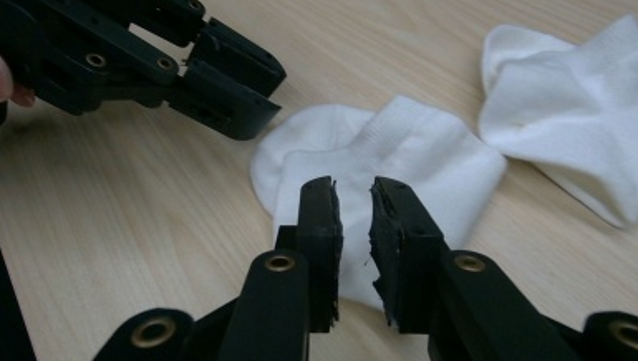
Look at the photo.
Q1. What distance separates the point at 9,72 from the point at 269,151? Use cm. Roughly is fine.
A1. 10 cm

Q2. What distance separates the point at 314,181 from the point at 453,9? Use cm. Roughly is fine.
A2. 19 cm

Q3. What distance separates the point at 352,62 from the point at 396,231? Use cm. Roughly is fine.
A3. 15 cm

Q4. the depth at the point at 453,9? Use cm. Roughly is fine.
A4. 22 cm

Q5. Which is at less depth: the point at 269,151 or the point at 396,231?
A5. The point at 396,231

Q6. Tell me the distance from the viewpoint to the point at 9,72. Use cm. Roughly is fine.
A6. 11 cm

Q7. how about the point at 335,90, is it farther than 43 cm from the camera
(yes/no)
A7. No

